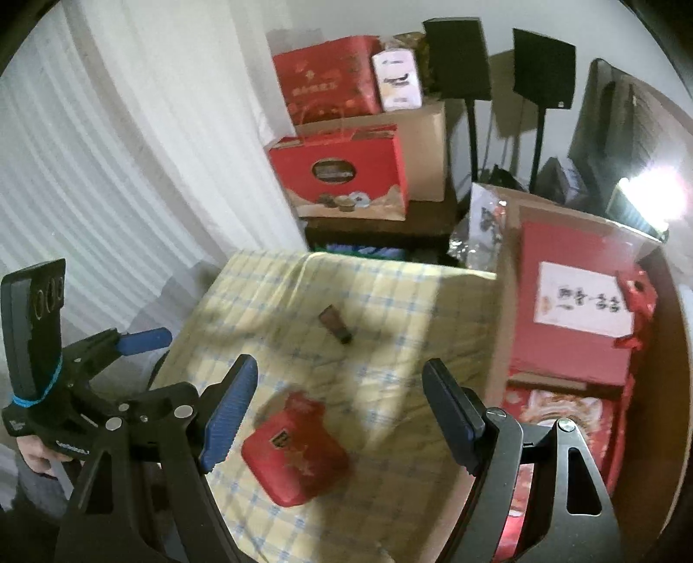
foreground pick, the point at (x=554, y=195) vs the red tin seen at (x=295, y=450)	The red tin seen at (x=295, y=450)
